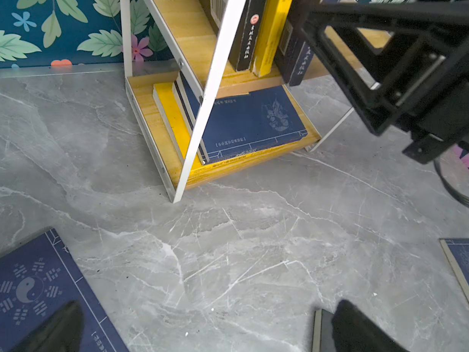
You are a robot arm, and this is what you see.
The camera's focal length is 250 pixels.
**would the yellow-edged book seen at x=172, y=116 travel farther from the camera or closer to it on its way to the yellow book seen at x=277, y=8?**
closer

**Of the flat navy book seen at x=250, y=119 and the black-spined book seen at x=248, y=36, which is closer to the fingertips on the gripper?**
the black-spined book

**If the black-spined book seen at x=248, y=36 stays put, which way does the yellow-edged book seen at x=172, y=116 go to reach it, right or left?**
right

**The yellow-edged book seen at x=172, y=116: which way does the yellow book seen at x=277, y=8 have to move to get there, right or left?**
left

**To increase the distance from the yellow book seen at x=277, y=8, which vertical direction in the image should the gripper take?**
down

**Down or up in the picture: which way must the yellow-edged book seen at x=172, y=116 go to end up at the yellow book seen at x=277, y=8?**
up

